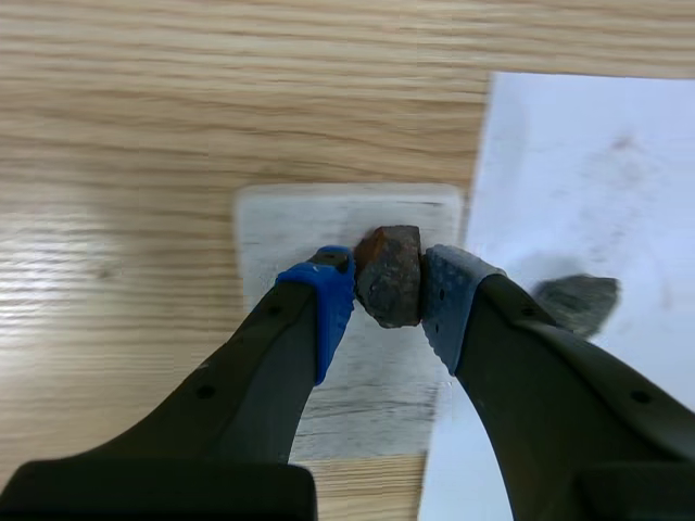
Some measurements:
pixel column 437, row 397 vs pixel column 496, row 164 farther: Pixel column 437, row 397
straight-line distance the reddish-brown mineral located at column 391, row 277 to pixel column 45, row 328: 109mm
shallower of the white streak plate located at column 375, row 375 and pixel column 171, row 92: Pixel column 171, row 92
sensor-to-reddish-brown mineral located at column 391, row 277 distance: 130mm
camera proximity pixel column 219, row 406 vs pixel column 71, row 138: Pixel column 219, row 406
